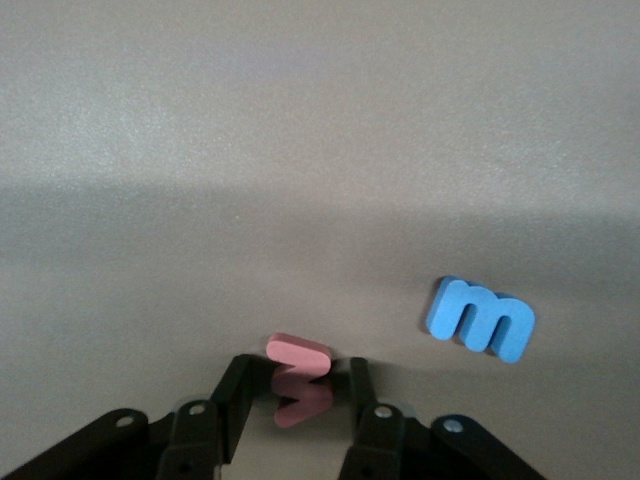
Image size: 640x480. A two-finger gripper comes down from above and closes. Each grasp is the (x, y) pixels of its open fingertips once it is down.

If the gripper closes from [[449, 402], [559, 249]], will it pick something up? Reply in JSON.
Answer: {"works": true}

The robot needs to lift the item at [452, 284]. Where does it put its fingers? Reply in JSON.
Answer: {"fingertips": [[455, 369], [499, 259]]}

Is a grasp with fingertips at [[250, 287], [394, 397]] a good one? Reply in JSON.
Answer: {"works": false, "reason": "slips"}

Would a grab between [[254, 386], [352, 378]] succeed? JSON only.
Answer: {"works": true}

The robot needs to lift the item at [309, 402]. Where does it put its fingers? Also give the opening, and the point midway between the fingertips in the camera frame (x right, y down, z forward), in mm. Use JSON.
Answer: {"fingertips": [[227, 314], [364, 428]], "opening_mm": 72, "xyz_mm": [-10, 51, 153]}

